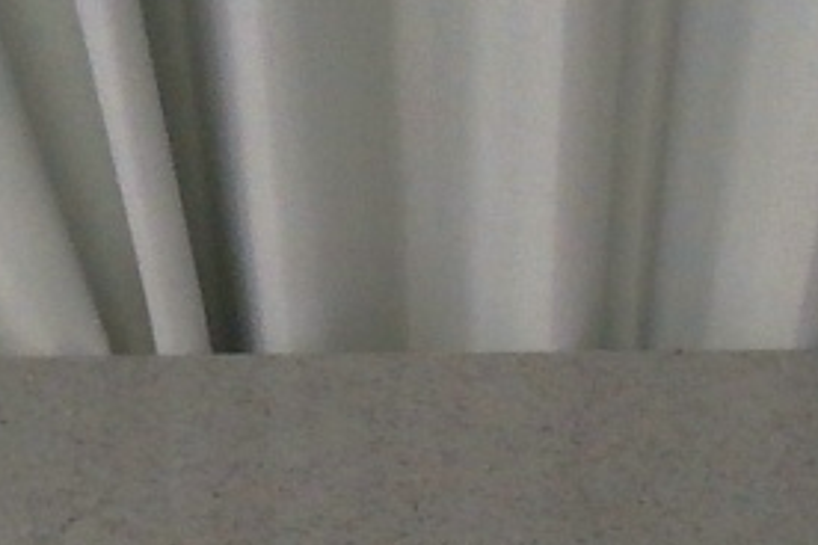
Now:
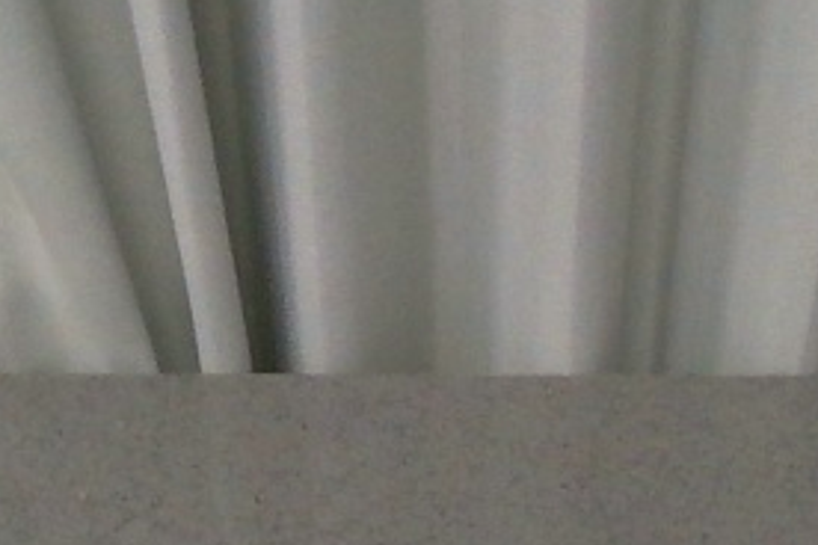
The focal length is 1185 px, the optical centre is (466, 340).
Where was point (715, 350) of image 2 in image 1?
[704, 324]
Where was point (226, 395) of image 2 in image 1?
[182, 378]
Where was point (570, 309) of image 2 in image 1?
[550, 283]
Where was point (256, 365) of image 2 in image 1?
[215, 344]
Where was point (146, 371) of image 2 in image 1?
[97, 353]
